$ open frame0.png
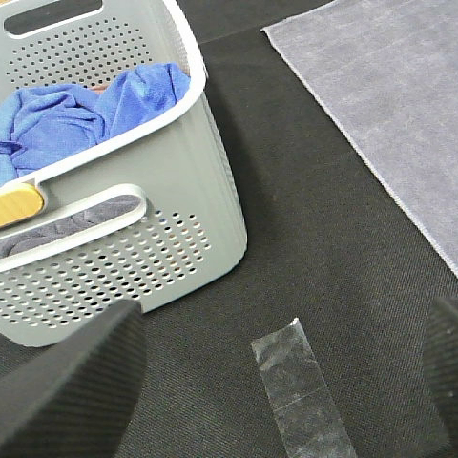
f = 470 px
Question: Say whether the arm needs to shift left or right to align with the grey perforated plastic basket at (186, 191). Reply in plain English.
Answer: That's left.

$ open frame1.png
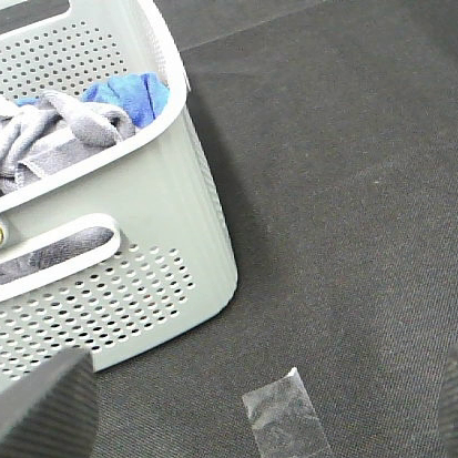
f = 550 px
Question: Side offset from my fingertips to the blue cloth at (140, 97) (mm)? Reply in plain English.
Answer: Approximately 114mm left.

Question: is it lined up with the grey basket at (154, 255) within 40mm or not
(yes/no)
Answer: No.

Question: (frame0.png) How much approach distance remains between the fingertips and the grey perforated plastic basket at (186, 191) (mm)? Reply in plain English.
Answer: About 224mm along the axis.

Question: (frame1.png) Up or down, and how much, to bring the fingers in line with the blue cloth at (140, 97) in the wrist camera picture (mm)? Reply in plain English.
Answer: That's 17mm up, gripper frame.

